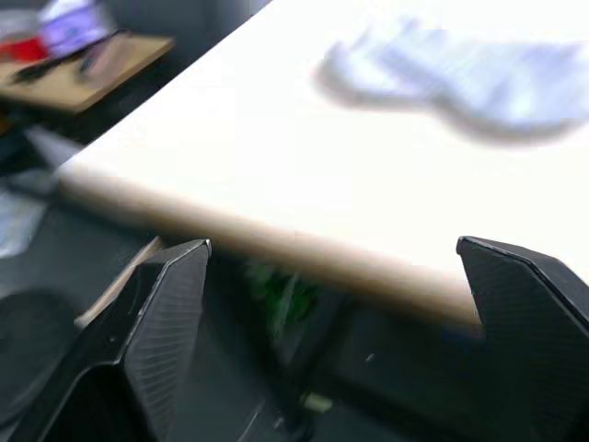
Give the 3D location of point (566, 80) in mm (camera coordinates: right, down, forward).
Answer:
(176, -90, 230)

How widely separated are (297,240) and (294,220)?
1.2 centimetres

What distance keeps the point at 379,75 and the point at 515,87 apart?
0.302 feet

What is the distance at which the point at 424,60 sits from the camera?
0.912 feet

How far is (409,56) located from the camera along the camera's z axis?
287 millimetres

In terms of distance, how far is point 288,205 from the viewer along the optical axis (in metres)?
0.194

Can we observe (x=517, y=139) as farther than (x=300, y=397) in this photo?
No

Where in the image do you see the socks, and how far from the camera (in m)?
(459,69), 0.261 m

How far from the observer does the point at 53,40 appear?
3.137 feet

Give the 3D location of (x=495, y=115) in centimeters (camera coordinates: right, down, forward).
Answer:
(12.4, -6.4, 22.1)

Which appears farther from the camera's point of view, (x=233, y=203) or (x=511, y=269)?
(x=233, y=203)

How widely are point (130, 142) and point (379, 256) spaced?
20.0 cm

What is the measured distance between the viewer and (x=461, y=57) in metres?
0.273

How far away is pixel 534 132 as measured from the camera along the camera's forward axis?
0.673 ft

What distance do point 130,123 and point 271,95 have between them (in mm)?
112

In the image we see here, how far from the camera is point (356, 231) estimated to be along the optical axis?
0.582ft

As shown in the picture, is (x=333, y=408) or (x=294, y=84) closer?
(x=294, y=84)

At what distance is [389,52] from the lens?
29.5 centimetres
